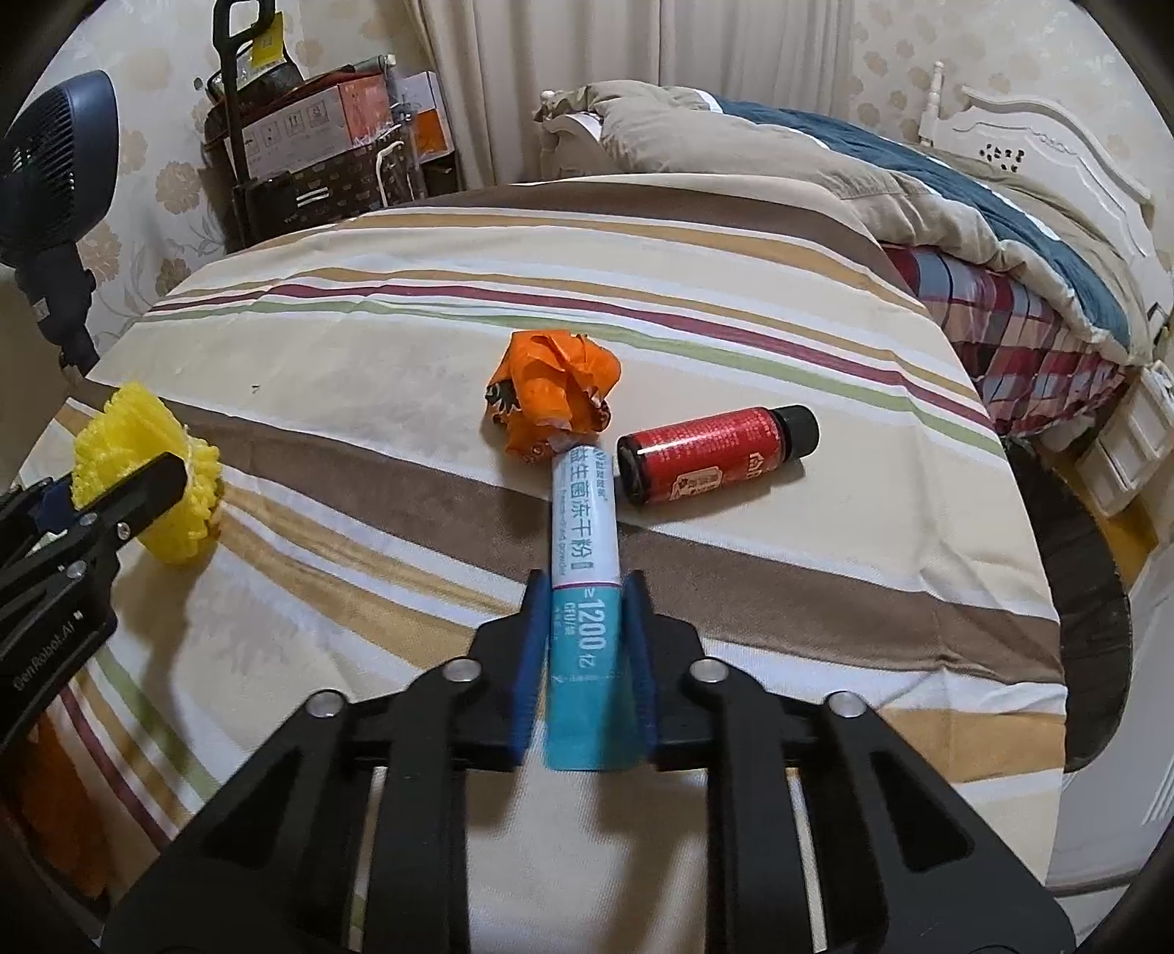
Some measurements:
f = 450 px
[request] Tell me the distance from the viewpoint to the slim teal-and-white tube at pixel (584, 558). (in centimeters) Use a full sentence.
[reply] The distance between the lens and the slim teal-and-white tube at pixel (584, 558) is 12.1cm.
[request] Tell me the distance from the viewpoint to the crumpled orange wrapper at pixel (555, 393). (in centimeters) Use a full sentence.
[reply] The distance between the lens and the crumpled orange wrapper at pixel (555, 393) is 13.1cm.
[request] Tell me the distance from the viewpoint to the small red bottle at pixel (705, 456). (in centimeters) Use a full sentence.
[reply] The distance between the lens and the small red bottle at pixel (705, 456) is 13.4cm.
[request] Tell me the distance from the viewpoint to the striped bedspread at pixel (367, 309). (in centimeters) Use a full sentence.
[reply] The distance between the lens and the striped bedspread at pixel (367, 309) is 23.5cm.
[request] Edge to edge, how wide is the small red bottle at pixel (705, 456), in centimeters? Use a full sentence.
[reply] The true width of the small red bottle at pixel (705, 456) is 2.3cm.
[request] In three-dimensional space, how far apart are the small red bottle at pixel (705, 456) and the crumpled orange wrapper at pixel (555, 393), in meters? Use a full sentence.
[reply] The small red bottle at pixel (705, 456) and the crumpled orange wrapper at pixel (555, 393) sit about 0.049m from each other.
